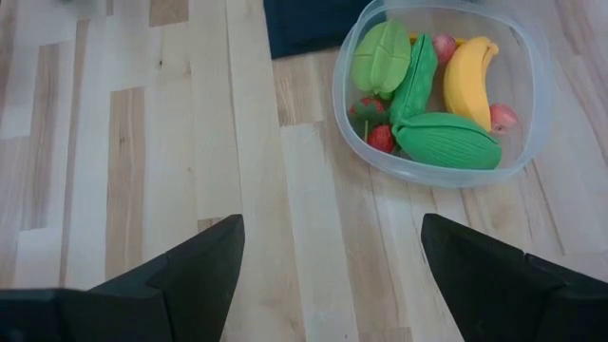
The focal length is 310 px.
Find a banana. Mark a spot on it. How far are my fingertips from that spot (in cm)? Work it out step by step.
Where the fingertips would meet: at (335, 225), depth ≈ 10.9 cm
Banana: at (471, 73), depth ≈ 27.0 cm
Ahead = object depth - fingertip depth = 27.0 - 10.9 = 16.1 cm
Right of the fingertips ≈ 13.6 cm
Down from the fingertips ≈ -10.6 cm
Distance = sqrt(ahead^2 + right^2 + down^2) = sqrt(16.1^2 + 13.6^2 + (-10.6)^2) = 23.6 cm
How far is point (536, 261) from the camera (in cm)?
6.9
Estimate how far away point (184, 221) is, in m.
0.292
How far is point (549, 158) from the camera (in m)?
0.284
